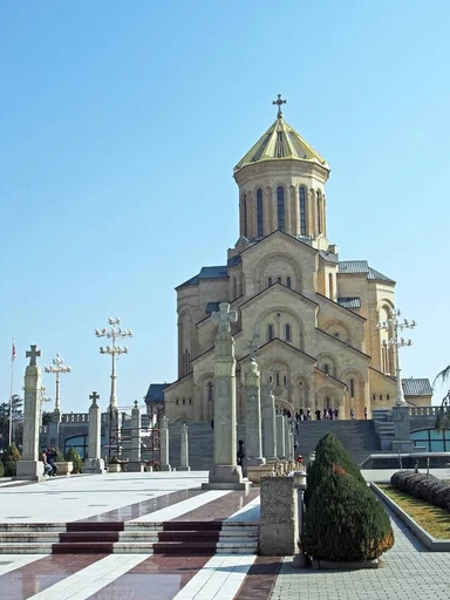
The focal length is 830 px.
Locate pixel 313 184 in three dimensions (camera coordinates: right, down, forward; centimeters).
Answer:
(620, -810, 5837)

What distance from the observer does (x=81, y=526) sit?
10964mm

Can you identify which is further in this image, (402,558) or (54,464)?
(54,464)

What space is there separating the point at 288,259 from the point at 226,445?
125ft

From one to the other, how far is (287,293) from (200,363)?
7.17m

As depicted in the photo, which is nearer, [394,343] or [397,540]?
[397,540]

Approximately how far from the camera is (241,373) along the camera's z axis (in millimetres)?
51506

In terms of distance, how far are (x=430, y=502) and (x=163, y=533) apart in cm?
728

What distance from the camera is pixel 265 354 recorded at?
50.5 metres

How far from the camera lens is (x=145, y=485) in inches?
860

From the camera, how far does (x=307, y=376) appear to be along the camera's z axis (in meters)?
49.9

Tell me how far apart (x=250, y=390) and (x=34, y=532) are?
14.0m

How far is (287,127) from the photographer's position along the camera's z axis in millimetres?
62582

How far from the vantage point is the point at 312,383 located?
49856mm

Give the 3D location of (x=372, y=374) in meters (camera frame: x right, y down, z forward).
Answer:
(9.34, 4.73, 52.87)

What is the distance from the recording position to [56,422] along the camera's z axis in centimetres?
5117

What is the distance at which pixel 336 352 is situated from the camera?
5183 centimetres

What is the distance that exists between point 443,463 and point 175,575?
28.8 m

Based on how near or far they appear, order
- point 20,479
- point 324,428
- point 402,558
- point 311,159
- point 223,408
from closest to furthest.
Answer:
point 402,558, point 223,408, point 20,479, point 324,428, point 311,159

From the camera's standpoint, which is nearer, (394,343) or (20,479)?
(20,479)

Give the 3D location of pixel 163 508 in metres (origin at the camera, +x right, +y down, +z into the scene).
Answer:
(-1.01, 3.40, 13.54)

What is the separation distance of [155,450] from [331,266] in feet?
69.8

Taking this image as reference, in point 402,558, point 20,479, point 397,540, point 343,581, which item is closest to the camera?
point 343,581
